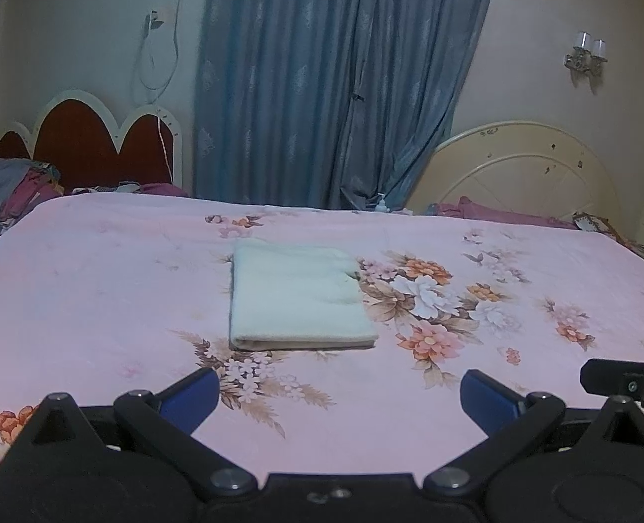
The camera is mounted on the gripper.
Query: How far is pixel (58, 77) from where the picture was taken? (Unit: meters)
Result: roughly 1.574 m
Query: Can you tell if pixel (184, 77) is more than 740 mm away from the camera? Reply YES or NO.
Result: YES
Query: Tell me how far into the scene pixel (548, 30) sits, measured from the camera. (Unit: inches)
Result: roughly 63.2 in
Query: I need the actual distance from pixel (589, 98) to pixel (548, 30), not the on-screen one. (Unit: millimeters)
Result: roughly 534 mm
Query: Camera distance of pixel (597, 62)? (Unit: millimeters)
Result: roughly 1625 mm
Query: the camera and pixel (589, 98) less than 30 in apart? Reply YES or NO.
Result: NO
